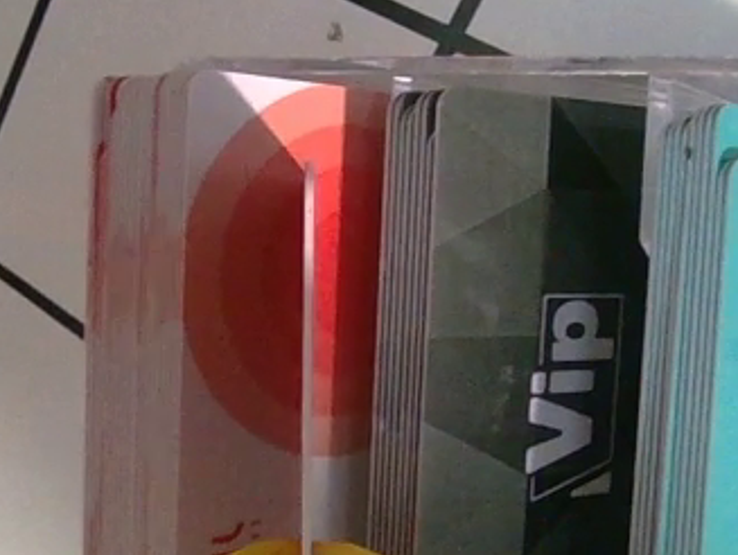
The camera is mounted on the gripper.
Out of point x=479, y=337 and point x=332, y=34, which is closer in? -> point x=479, y=337
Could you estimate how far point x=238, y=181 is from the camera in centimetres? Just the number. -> 10.9
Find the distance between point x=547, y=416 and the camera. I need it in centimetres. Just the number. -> 11.5
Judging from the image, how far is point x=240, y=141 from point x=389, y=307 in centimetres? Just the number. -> 2.8
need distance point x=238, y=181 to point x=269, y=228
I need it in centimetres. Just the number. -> 0.7
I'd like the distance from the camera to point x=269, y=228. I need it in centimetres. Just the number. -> 11.1
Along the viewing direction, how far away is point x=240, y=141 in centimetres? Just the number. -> 10.9
